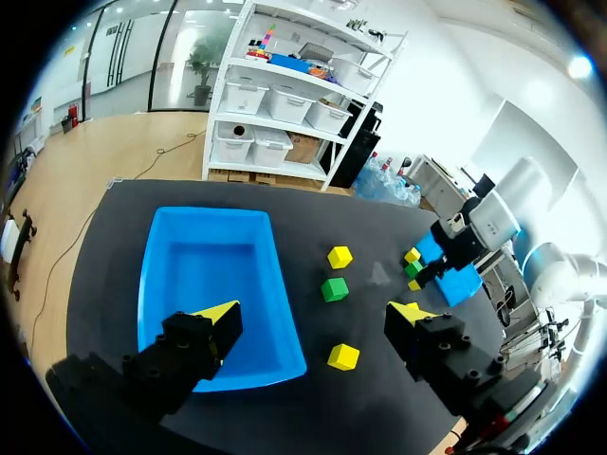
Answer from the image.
Q: Which one is closer up, the spot at pixel (x=396, y=84) or the bare bin @ (x=152, y=283)?
A: The bare bin @ (x=152, y=283)
Q: Tell me how far into the scene the spot at pixel (x=476, y=161) sits, measured from the camera. Use inches.
A: 91.2 inches
Q: Please report the distance between the lens and the spot at pixel (x=259, y=318). Use inches.
A: 9.9 inches
Q: If I'm looking through this camera, how far away is the spot at pixel (x=395, y=119) (inches)?
A: 76.9 inches
Q: Guess how far the spot at pixel (x=262, y=303) is from the lens. Use inches.
A: 10.5 inches
